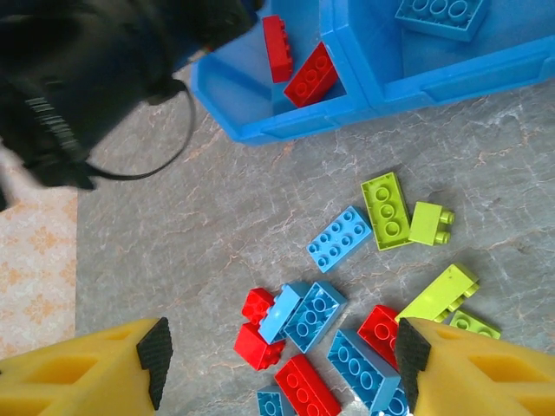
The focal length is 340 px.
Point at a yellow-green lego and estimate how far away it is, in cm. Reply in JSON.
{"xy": [455, 285], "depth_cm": 24.4}
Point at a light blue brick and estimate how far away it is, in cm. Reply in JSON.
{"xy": [373, 379], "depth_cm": 26.5}
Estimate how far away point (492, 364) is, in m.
0.070
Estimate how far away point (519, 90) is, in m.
0.256
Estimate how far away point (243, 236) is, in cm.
41.5
